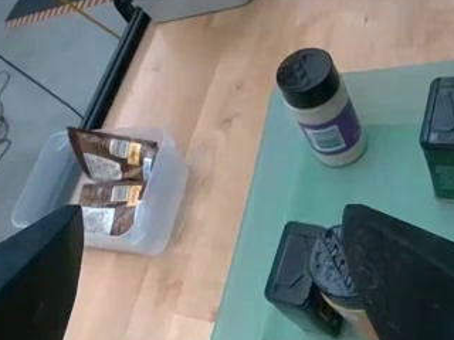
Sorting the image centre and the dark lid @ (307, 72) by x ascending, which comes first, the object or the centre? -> the centre
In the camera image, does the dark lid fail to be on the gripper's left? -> yes
